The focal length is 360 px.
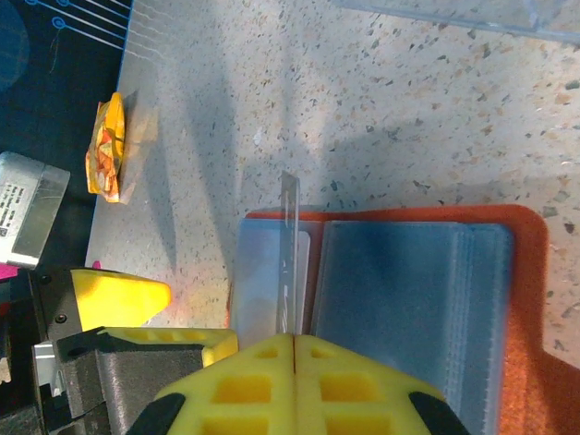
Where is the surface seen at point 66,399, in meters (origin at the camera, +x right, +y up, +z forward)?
(-0.078, -0.064, 0.124)

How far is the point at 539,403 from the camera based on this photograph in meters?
0.083

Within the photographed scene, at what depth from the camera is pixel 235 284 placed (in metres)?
0.181

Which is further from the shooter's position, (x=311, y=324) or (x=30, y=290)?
(x=30, y=290)

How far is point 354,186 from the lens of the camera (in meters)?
0.140

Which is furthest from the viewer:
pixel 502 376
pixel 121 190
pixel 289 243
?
pixel 121 190

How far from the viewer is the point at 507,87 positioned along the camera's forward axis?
3.95 inches

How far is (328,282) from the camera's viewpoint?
0.132 metres

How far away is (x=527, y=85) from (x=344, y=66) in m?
0.078

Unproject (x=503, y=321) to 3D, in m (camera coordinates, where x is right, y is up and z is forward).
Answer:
(0.053, -0.026, 0.088)

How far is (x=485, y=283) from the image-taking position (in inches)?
3.44

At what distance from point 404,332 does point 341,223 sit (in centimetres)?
4.5

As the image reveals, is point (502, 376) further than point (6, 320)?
No

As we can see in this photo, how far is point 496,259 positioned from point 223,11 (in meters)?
0.268

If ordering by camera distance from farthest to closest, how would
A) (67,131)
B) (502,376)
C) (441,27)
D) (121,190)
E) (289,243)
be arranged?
1. (67,131)
2. (121,190)
3. (289,243)
4. (441,27)
5. (502,376)

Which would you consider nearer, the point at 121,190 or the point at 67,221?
the point at 121,190

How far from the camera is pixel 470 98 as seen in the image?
10.8 cm

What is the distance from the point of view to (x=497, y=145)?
0.329ft

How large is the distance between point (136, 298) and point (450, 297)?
0.674 ft

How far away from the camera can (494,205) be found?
0.098m

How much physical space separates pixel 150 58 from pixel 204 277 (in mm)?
329

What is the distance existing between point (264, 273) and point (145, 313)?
124mm

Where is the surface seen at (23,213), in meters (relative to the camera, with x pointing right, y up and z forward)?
(-0.105, 0.001, 0.141)
